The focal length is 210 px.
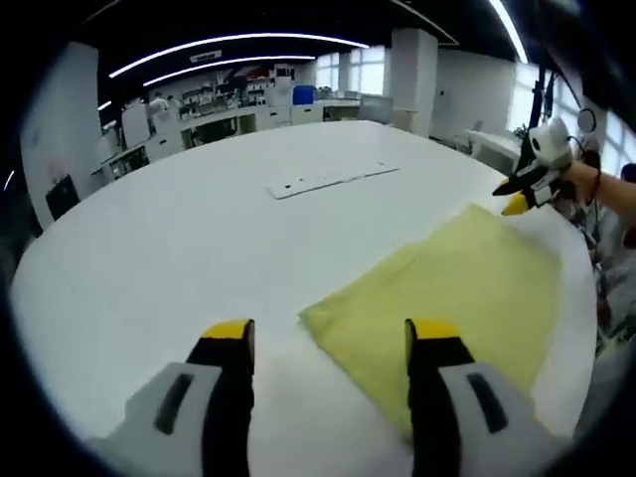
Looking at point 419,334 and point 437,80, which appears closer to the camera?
point 419,334

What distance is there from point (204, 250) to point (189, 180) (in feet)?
0.974

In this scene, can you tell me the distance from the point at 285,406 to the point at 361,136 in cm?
77.8

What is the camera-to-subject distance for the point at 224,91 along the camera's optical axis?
4165mm

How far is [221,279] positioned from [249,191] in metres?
0.203

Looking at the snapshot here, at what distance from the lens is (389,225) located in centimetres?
28.2

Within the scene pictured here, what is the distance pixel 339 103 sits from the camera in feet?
8.122

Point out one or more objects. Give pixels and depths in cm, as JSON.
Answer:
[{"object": "yellow garment", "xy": [462, 283], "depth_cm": 19.6}, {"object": "round white table", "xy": [179, 248], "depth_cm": 23.6}, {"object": "thin white strip", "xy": [331, 178], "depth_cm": 39.7}]

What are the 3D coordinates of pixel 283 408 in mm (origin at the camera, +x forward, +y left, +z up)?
(109, 31, -126)

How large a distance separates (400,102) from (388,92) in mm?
511

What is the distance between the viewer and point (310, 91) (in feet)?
6.832

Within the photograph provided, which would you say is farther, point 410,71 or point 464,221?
point 410,71

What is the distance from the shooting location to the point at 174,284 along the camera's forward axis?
0.190 metres

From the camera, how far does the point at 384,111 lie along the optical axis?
2.228 m

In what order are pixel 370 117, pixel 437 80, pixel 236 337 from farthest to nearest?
pixel 437 80 > pixel 370 117 > pixel 236 337

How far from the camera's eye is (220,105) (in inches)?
112.09

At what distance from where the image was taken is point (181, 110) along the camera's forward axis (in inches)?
127.36

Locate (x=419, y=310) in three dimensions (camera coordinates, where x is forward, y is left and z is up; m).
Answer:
(0.175, -0.088, -0.072)
